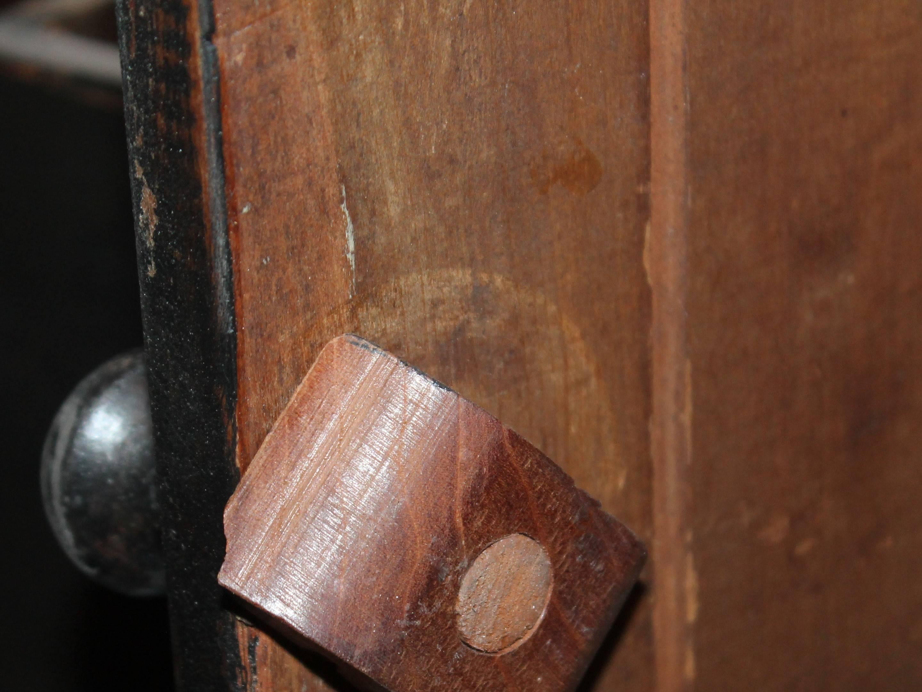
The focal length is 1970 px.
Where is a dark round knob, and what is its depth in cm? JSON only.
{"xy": [105, 478], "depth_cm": 28.7}
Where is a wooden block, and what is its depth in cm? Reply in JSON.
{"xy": [427, 555], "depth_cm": 24.5}
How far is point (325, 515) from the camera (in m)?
0.24
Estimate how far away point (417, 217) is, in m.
0.25
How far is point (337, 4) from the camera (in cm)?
23.9
